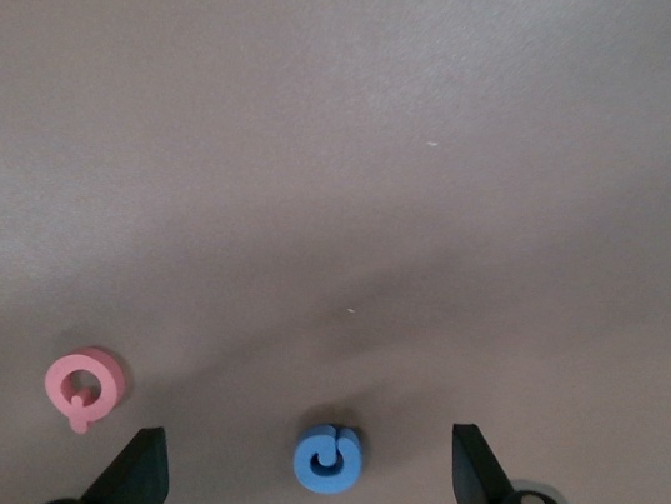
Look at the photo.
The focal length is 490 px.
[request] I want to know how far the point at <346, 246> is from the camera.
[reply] Depth: 20.6 centimeters.
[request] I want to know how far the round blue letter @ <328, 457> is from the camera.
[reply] Close to 21.7 centimeters.
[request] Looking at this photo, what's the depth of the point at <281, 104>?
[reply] It's 19.6 centimeters away.
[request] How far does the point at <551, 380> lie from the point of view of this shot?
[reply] The camera is 21.5 centimeters from the point at <551, 380>.
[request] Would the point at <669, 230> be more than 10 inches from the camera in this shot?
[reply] Nope.
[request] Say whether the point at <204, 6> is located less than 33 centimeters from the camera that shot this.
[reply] Yep.
